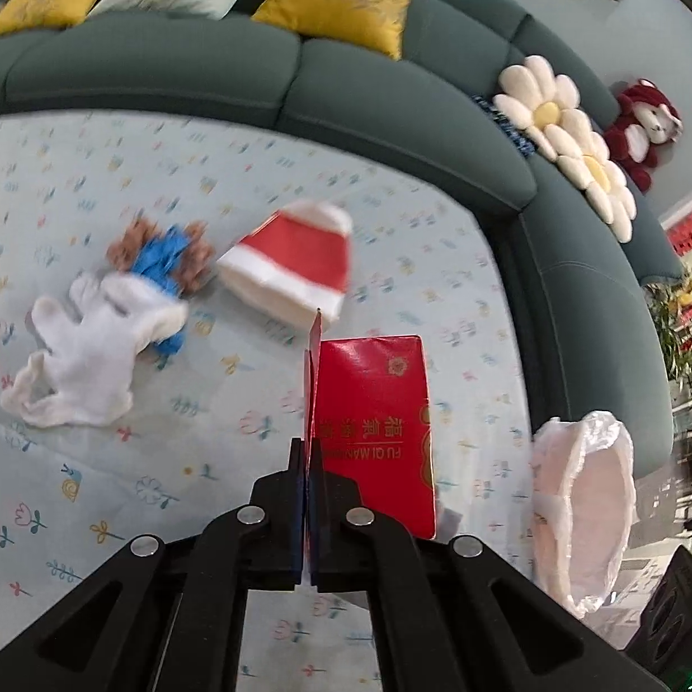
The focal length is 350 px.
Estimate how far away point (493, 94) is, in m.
0.843
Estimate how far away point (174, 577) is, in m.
0.062
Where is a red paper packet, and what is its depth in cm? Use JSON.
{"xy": [376, 431], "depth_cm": 13.7}
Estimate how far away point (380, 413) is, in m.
0.139
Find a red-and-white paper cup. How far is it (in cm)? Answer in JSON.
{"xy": [295, 263], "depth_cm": 22.9}
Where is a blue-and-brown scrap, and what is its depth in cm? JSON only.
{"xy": [166, 255], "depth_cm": 19.9}
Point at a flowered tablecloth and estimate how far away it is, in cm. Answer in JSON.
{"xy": [26, 498], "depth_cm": 14.4}
